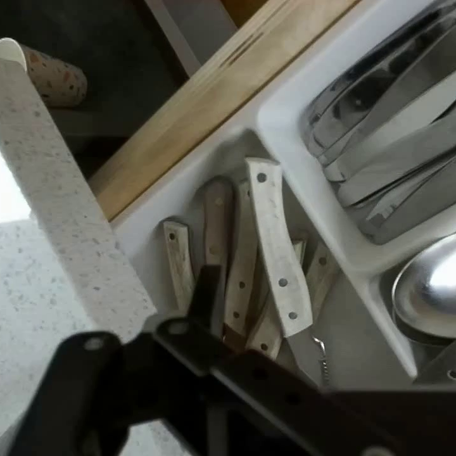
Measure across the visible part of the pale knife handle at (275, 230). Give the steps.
Actual span: about 11.1 cm
Opposite edges: (259, 159), (298, 331)
Span in the image = sqrt((298 - 259)^2 + (331 - 159)^2) = 176 px
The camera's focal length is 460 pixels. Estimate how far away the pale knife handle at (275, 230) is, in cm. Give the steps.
Depth = focal length * actual span / span in the image = 460 * 11.1 / 176 = 29.0 cm
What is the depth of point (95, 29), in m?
0.670
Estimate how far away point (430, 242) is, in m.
0.242
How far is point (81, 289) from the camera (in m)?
0.204
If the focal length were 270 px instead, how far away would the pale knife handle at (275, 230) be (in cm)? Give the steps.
Depth = focal length * actual span / span in the image = 270 * 11.1 / 176 = 17.0 cm
